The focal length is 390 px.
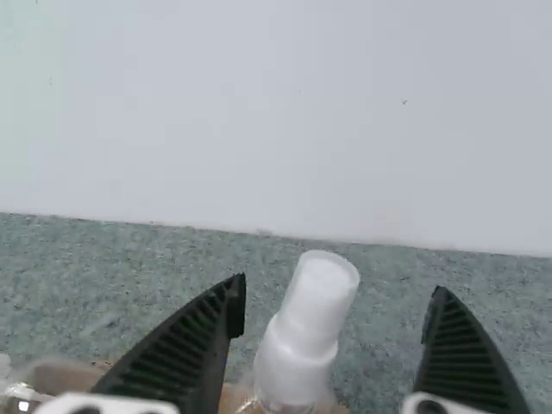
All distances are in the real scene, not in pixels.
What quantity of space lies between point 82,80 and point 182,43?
0.286ft

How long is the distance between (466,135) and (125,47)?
0.260 meters

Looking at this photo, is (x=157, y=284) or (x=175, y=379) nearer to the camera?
(x=175, y=379)

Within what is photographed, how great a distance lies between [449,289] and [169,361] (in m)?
0.280

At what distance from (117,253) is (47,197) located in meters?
0.094

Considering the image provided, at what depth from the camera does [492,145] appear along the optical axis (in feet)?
0.982

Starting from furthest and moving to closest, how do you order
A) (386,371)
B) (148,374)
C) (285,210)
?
(285,210) → (386,371) → (148,374)

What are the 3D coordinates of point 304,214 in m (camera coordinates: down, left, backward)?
(0.006, -0.018, -0.352)

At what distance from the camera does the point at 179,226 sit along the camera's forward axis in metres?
0.369

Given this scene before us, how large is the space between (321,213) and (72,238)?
224 millimetres

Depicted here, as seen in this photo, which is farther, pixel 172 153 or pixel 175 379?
pixel 172 153

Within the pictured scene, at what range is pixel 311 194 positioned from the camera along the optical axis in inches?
13.35

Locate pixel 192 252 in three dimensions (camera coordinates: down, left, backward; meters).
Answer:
(0.039, 0.080, -0.343)

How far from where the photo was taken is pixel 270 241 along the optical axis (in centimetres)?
35.9

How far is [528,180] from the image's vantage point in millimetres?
314

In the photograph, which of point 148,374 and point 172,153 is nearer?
point 148,374

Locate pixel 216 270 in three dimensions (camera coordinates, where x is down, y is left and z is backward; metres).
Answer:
(0.052, 0.056, -0.326)

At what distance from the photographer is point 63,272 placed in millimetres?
319

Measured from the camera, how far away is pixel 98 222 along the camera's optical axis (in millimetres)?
370

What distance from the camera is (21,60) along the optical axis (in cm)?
29.4

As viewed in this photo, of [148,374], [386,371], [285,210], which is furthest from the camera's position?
[285,210]

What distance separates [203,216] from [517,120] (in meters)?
0.268

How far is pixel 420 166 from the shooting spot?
1.032 ft
